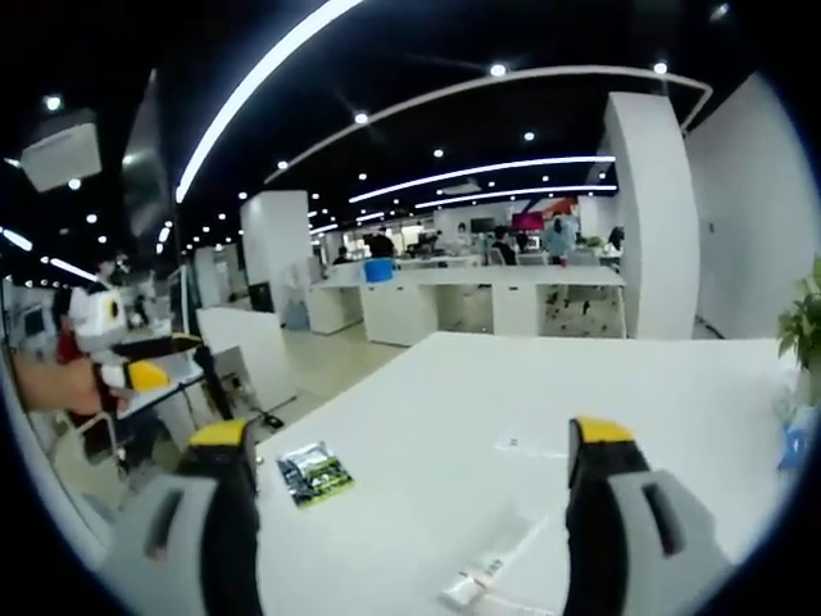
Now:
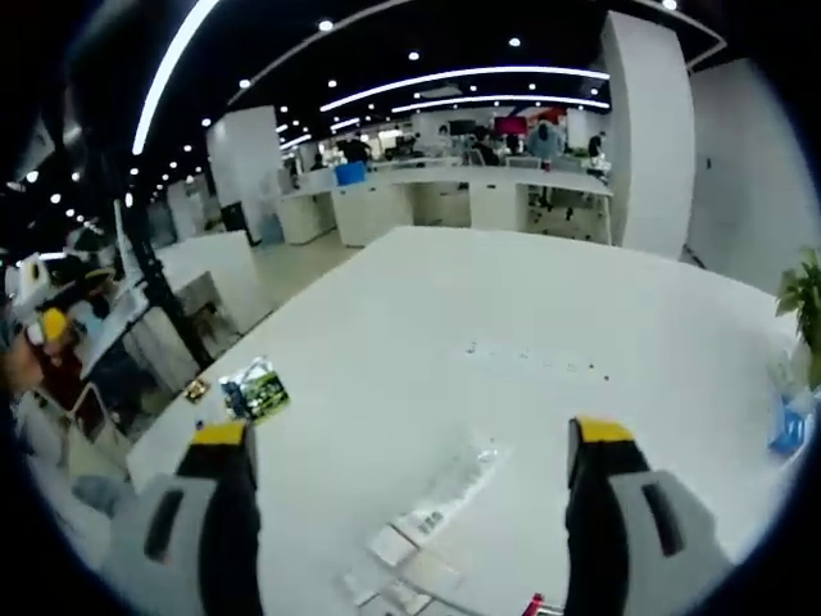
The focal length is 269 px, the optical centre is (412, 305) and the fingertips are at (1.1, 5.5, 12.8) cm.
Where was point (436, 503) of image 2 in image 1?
[497, 553]
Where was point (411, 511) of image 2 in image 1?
[476, 561]
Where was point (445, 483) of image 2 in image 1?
[502, 539]
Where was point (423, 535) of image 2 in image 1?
[488, 578]
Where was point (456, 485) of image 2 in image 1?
[510, 540]
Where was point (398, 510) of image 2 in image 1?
[462, 563]
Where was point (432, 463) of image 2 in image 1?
[482, 531]
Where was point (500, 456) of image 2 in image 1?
[543, 518]
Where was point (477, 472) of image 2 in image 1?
[526, 531]
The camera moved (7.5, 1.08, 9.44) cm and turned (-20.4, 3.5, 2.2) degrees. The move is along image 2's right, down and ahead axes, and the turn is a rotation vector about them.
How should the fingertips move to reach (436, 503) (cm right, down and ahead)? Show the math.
Match in image 1: (497, 553)
Lens distortion: too large to triangulate
Depth ≈ 23.0 cm
Right of the camera ≈ 2.6 cm
Down from the camera ≈ 21.2 cm
From the fingertips = (right, down, depth) - fingertips = (2.6, 21.2, 23.0) - (1.1, 5.5, 12.8) = (1.5, 15.7, 10.2) cm
Between the fingers? no
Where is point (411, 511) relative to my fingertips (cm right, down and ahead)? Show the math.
Match in image 1: (476, 561)
Lens distortion: too large to triangulate
Depth ≈ 22.5 cm
Right of the camera ≈ -0.2 cm
Down from the camera ≈ 22.0 cm
From the fingertips = (right, down, depth) - fingertips = (-0.2, 22.0, 22.5) - (1.1, 5.5, 12.8) = (-1.3, 16.5, 9.7) cm
Between the fingers? no
